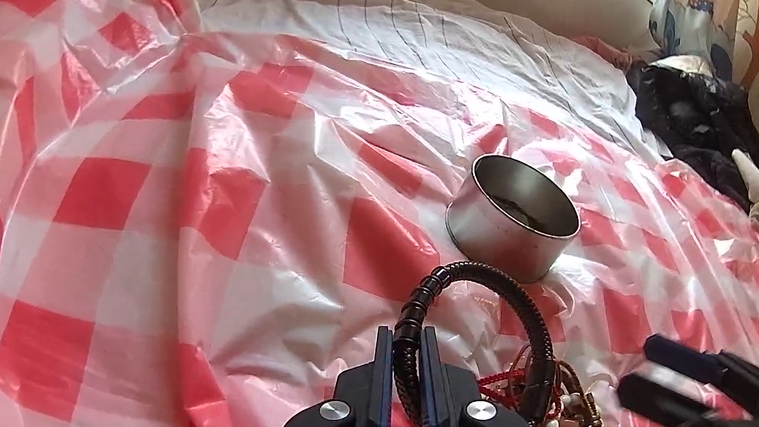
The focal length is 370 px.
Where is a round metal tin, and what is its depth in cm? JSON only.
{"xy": [514, 227], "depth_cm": 23.7}
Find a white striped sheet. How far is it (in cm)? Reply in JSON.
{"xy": [403, 23], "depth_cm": 62.0}
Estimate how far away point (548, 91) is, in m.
0.66
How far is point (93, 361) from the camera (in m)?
0.12
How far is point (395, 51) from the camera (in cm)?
51.4
